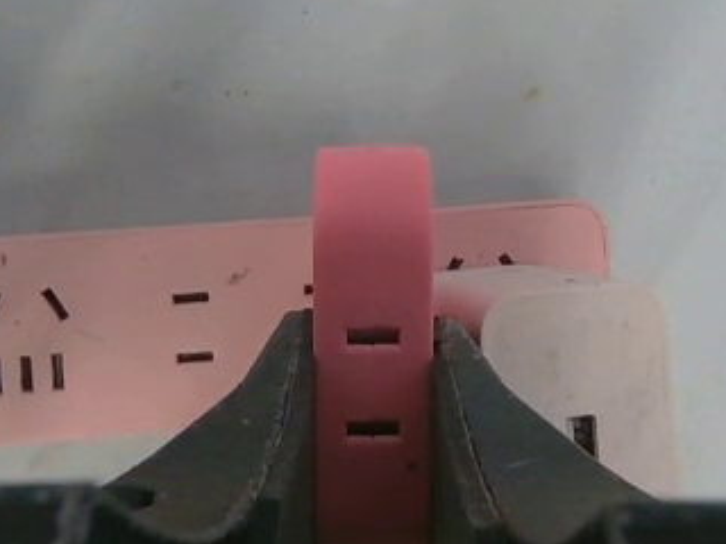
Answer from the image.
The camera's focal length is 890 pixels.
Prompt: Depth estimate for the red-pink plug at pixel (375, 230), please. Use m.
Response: 0.123 metres

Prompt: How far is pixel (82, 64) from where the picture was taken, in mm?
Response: 212 millimetres

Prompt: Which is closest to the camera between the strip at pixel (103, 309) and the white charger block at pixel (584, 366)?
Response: the white charger block

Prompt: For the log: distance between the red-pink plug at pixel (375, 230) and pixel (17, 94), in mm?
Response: 127 millimetres

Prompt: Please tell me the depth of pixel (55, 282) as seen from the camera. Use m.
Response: 0.188 metres

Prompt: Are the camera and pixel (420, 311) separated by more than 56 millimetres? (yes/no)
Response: yes

